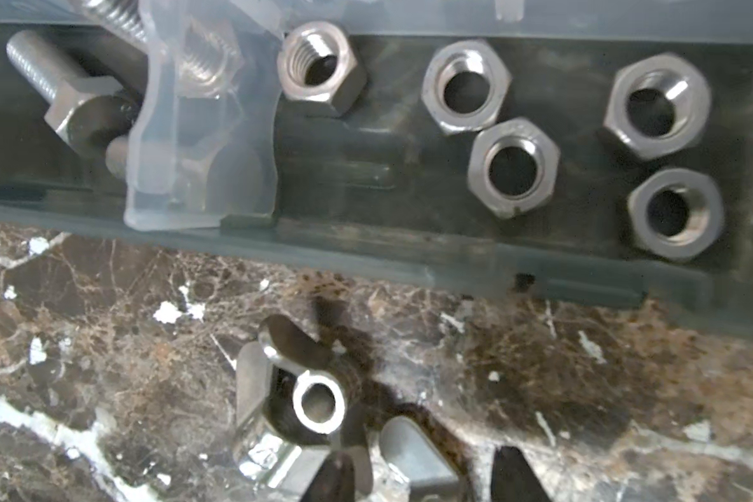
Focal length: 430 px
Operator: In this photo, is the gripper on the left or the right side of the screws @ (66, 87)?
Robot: right
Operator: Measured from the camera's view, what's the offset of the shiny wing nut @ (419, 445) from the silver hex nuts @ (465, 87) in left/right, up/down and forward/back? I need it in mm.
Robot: left: 14, down: 101, forward: 2
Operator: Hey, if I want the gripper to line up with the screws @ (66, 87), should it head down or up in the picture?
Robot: up
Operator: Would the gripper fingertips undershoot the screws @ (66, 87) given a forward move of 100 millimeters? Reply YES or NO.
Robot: NO
